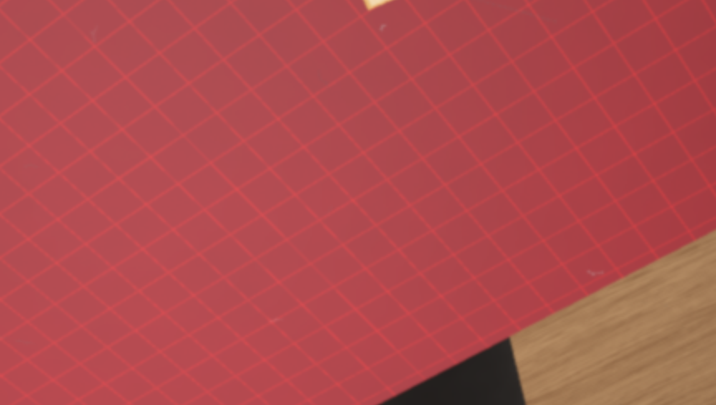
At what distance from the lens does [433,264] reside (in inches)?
15.01

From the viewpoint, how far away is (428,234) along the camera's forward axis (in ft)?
1.226

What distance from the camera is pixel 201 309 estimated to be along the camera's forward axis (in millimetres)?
385

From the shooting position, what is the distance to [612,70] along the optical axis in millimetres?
343

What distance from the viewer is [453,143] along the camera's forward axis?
1.161 ft

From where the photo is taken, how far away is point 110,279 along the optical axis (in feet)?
1.231

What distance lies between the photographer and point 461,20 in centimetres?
33.0

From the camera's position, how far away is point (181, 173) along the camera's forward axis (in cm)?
35.3
